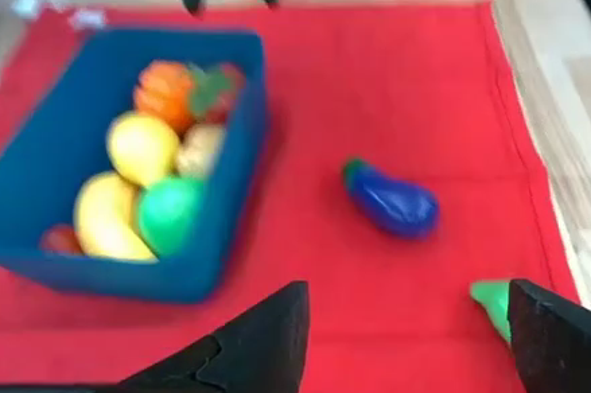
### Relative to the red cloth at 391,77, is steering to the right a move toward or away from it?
Toward

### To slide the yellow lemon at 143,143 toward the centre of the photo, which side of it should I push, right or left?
Left

